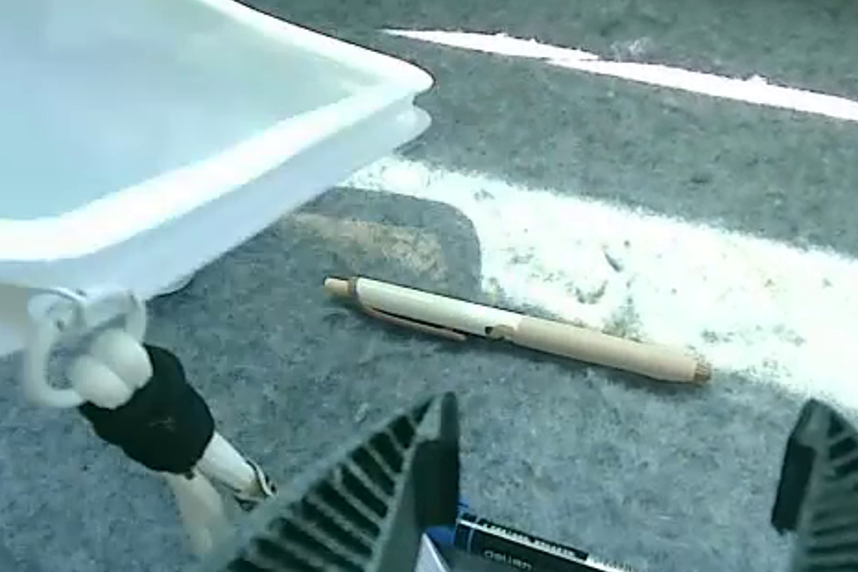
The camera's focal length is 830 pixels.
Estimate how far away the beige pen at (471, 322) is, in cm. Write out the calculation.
Real size ≈ 14.4 cm
Edge pixels: (325, 289), (709, 376)
Apparent size = √((709 - 325)² + (376 - 289)²) = 394 px
Depth = focal length · real size / apparent size = 830 · 14.4 / 394 = 30.3 cm
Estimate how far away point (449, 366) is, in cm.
29.8
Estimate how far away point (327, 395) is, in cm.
29.6
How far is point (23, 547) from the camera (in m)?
0.277
